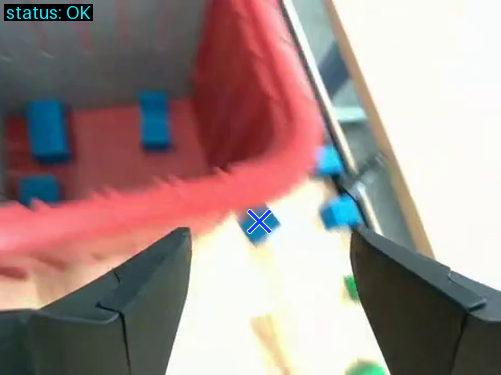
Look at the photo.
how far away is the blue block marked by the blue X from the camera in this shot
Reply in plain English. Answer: 37.2 centimeters from the camera.
